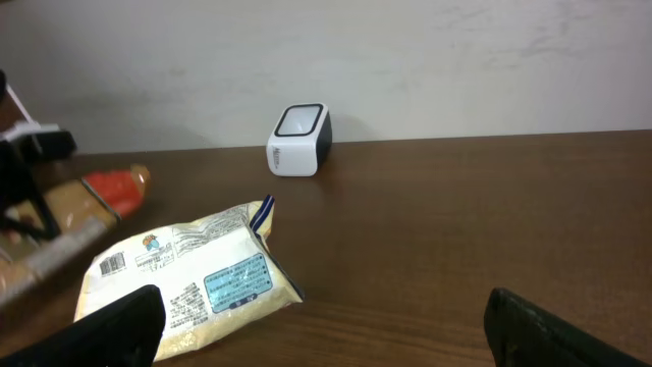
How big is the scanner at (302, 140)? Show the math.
Real span ≈ 11.6 cm
Opposite edges: (268, 140), (331, 140)
Span in the image = 331 - 268 = 63 px
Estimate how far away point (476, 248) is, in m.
0.354
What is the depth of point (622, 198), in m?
0.386
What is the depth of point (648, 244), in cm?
32.2
